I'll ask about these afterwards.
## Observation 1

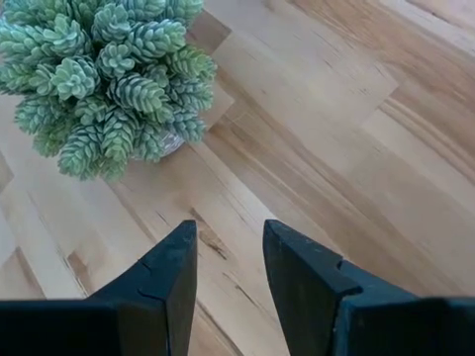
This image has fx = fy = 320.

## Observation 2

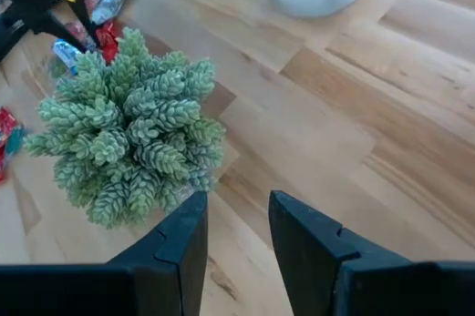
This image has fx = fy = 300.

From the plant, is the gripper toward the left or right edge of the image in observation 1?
right

